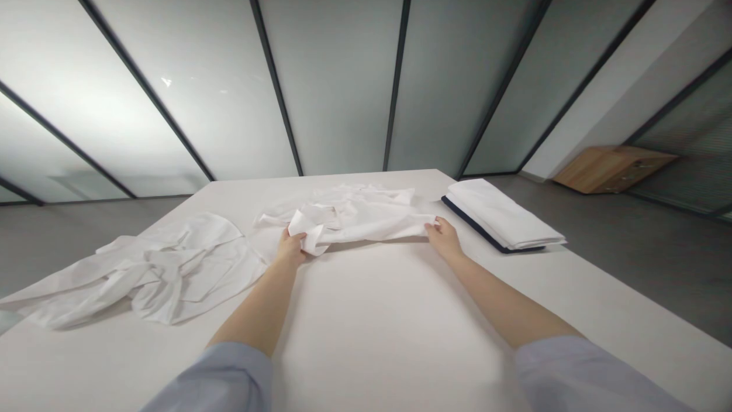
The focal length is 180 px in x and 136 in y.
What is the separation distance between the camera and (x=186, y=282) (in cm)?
37.0

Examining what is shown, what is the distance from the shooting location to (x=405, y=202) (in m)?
0.640

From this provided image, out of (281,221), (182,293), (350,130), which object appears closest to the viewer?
(182,293)

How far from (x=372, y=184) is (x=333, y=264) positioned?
0.526 m

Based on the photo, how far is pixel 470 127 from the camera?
6.616 feet

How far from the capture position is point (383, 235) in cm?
47.9

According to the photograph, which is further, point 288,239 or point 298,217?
point 298,217

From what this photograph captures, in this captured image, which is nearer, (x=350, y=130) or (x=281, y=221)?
(x=281, y=221)

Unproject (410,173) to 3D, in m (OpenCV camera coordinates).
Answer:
(0.229, -0.226, 0.981)

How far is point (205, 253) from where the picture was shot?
1.437ft

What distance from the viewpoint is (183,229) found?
20.93 inches

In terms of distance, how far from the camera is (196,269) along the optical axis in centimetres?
39.7

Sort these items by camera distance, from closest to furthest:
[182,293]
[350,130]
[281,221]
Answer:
1. [182,293]
2. [281,221]
3. [350,130]

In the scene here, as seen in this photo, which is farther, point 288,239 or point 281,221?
point 281,221

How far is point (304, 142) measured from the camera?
5.969ft

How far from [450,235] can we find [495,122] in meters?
2.276

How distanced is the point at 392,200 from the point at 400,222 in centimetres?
22.4

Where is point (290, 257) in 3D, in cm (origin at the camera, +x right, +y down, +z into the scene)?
(-16.5, 15.1, 38.3)

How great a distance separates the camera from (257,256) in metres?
0.440

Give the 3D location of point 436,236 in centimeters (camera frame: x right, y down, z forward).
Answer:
(16.4, 9.4, 44.2)

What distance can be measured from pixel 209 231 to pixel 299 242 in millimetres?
347

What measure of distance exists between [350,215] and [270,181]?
53.7 centimetres

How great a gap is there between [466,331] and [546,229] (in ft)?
1.224
